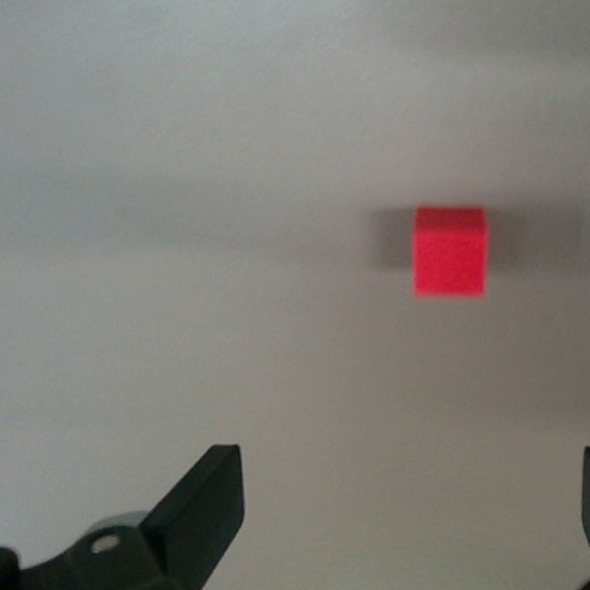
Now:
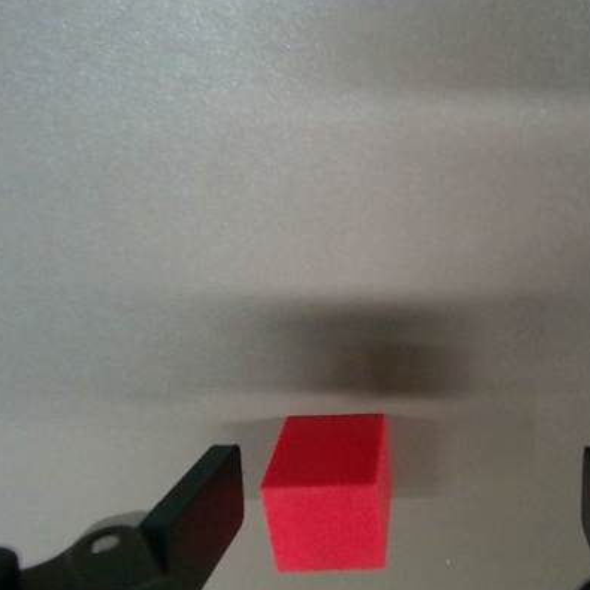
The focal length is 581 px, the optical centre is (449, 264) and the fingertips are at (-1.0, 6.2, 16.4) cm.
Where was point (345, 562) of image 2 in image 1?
[460, 288]
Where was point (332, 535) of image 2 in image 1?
[452, 268]
